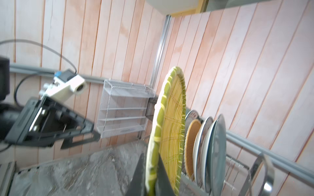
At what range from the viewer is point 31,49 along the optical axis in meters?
0.458

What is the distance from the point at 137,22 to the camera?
2.297ft

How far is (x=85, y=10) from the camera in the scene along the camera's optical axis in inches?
20.96

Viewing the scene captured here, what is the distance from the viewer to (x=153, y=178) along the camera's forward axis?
0.207 ft

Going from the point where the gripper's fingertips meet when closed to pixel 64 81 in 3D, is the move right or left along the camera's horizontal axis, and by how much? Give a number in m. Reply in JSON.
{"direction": "left", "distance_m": 0.168}

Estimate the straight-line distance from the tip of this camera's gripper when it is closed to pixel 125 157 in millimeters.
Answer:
723

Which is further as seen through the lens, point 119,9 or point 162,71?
point 162,71

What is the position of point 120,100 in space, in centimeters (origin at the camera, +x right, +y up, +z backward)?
(-20.4, -3.1, -77.1)

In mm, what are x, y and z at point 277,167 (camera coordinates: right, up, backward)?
(496, -257, -426)

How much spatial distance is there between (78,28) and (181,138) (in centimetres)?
64.4

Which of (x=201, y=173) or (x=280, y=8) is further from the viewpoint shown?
(x=280, y=8)

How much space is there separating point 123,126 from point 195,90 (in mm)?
512

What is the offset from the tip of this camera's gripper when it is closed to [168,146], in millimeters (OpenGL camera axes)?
(27, -13, -53)

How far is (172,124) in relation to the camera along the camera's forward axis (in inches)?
6.08

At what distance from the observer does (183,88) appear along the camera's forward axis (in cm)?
16.7

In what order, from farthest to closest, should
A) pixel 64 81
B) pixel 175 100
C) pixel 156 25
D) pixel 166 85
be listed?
pixel 156 25, pixel 64 81, pixel 175 100, pixel 166 85

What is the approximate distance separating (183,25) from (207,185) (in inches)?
32.79

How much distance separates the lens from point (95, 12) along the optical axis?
0.556 meters

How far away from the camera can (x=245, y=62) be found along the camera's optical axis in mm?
515

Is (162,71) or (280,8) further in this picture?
(162,71)

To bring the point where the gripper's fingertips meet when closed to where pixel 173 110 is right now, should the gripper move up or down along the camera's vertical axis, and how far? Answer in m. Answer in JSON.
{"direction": "up", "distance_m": 0.032}

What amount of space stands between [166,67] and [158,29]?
0.262 meters

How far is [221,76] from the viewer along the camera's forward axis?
0.581m

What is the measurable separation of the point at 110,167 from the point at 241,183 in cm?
65.1

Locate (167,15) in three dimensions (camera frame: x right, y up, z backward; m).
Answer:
(0.139, 0.567, -0.818)

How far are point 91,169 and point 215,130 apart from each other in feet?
2.067

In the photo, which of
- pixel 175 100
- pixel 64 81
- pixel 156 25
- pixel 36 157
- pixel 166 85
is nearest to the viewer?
pixel 166 85
